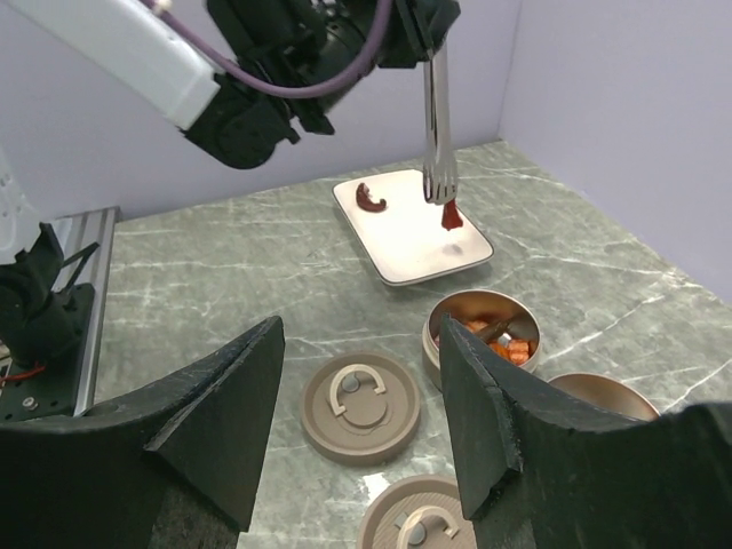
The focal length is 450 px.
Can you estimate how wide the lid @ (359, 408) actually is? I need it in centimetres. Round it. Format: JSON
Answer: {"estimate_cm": 11}
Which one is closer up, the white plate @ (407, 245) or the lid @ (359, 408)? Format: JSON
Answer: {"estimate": "lid"}
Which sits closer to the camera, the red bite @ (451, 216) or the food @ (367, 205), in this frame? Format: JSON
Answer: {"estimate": "red bite"}
